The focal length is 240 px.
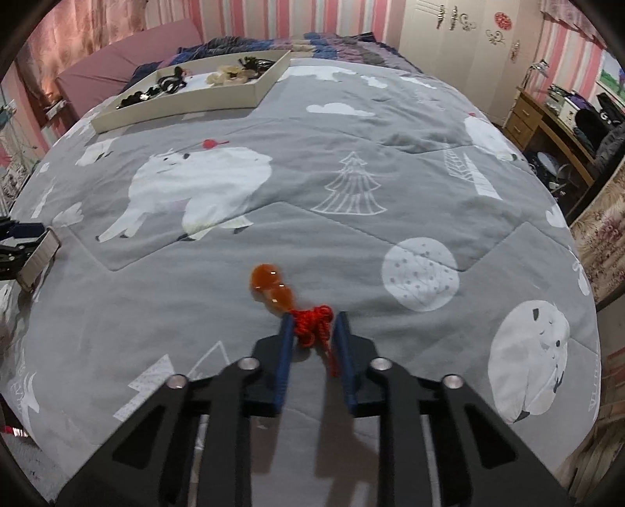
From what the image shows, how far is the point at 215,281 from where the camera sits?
139 millimetres

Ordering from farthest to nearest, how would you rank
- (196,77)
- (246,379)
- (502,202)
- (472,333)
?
(196,77) → (502,202) → (472,333) → (246,379)

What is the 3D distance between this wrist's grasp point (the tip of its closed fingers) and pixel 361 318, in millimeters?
26

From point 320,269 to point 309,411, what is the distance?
83mm

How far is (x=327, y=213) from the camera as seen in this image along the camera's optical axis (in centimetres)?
17.0

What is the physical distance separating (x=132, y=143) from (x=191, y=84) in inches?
8.05

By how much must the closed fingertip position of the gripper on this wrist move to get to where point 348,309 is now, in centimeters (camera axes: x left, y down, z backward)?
(-1.9, -0.6, -0.4)

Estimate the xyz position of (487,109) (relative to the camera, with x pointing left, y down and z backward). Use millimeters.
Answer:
(-2024, -1704, -1845)

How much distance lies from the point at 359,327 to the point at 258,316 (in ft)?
0.186

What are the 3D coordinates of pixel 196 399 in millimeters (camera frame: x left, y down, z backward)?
(39, 48, -63)

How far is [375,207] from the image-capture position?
175mm

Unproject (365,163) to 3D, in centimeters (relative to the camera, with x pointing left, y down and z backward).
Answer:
(-4.7, -8.4, -20.2)

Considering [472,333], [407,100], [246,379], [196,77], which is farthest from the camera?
[196,77]

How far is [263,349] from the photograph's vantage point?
0.090 metres

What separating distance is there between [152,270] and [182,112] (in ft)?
0.822

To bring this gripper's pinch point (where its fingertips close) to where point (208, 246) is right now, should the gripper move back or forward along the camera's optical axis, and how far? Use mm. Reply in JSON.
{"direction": "forward", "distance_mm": 23}

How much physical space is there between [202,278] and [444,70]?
278.6 centimetres

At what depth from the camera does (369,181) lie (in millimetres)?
189

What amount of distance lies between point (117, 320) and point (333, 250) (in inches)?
6.21

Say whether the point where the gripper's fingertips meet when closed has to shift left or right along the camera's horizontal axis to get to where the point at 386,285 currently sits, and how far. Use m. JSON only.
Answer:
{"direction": "right", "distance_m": 0.044}

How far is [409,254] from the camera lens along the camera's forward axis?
155mm

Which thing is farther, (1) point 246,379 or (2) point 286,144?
(2) point 286,144

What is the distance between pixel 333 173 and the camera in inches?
7.54

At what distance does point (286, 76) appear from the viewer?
1.070ft

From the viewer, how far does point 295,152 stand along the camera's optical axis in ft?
0.674

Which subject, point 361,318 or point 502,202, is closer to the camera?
point 361,318

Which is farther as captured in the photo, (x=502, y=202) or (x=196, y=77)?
(x=196, y=77)
